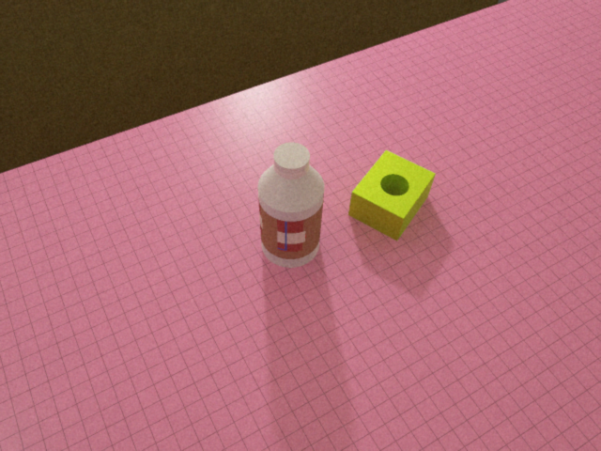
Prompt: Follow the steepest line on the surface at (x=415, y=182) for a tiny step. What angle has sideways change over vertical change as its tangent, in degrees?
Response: roughly 90 deg

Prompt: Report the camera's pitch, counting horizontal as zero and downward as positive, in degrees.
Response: roughly 54 deg

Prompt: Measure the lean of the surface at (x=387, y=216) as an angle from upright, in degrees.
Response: roughly 1 deg

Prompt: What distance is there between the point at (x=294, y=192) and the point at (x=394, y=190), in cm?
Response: roughly 16.1 centimetres

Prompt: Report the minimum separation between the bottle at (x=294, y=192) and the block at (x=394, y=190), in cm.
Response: roughly 4.1 centimetres

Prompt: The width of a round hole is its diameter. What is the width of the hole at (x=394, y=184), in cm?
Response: roughly 2.9 centimetres

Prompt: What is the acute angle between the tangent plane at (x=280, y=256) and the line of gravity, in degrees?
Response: roughly 1 deg

